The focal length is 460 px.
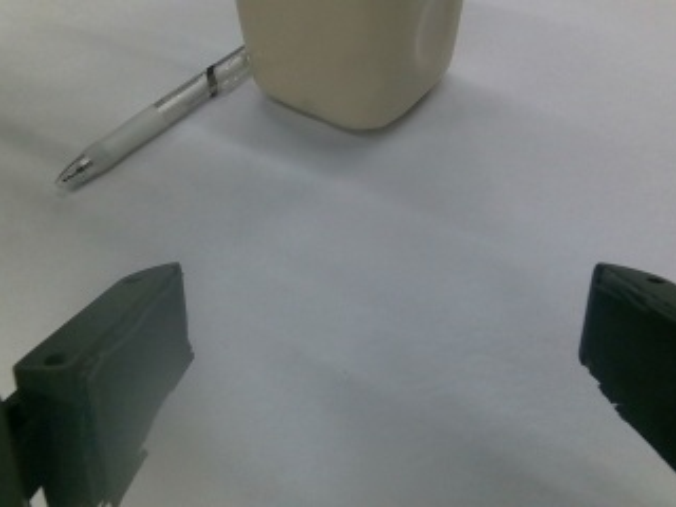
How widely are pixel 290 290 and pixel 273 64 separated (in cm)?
10.6

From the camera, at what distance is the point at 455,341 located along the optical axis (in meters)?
0.145

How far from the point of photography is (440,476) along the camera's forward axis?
4.75 inches

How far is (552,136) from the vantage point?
0.205m

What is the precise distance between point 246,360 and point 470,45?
214 millimetres

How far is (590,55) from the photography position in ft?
0.806

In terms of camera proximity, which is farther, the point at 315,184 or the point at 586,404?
the point at 315,184

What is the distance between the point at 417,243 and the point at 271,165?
7.4cm

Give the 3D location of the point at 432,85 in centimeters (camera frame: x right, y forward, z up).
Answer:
(4.5, 21.7, 8.0)

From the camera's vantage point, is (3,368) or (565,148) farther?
(565,148)

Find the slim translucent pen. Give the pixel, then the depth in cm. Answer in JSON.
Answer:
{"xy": [153, 117], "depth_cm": 21.0}

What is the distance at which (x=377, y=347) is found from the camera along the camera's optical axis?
14.4 centimetres

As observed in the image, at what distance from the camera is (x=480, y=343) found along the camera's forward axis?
5.67 inches

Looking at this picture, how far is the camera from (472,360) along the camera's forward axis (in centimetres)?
14.1

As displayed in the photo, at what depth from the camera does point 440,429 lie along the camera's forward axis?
12.8cm

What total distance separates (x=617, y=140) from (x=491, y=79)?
0.225ft

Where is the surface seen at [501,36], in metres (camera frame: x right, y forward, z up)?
(0.094, 0.261, 0.124)

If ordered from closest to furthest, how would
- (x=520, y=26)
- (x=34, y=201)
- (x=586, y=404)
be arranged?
(x=586, y=404) < (x=34, y=201) < (x=520, y=26)
